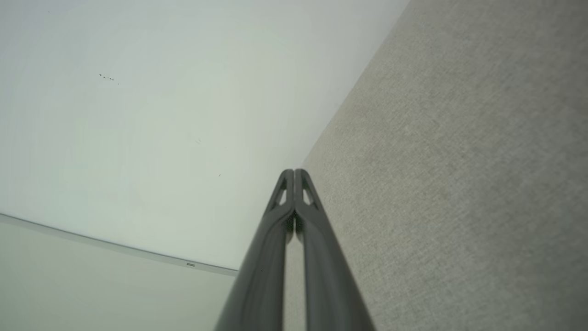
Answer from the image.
1. Depth of the spot at pixel [378, 316] from the viewer?
174mm.
2. What's the camera depth reading for the spot at pixel [354, 195]?
254mm.
3. distance from camera to the spot at pixel [88, 71]?
528mm.
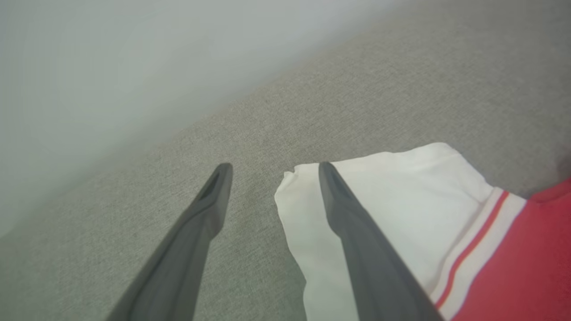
4. Depth of the spot at pixel [498, 135] from the viewer?
173mm.
5. What's the camera depth reading for the spot at pixel [253, 155]?
208mm.
6. distance from camera to the spot at pixel [169, 196]?
204mm.
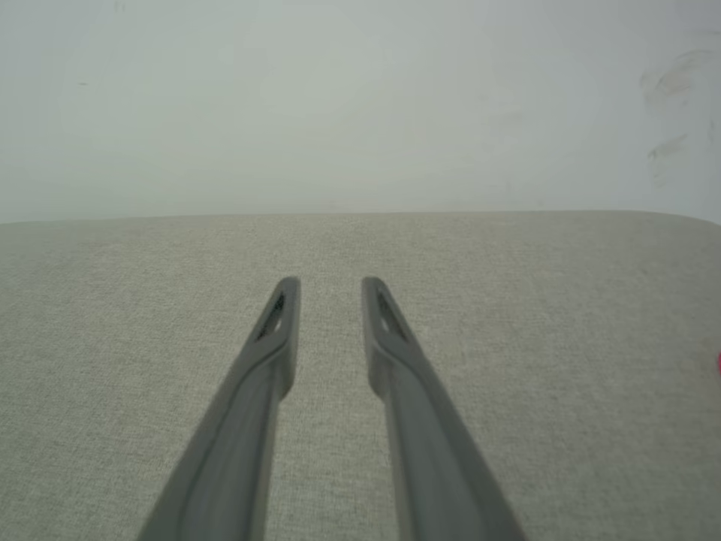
7. Depth of the spot at pixel [583, 224] from the viewer?
394mm.
8. What's the camera depth reading for the spot at pixel [692, 253]?
342mm.
9. distance from camera to the spot at pixel [321, 252]?
354mm.
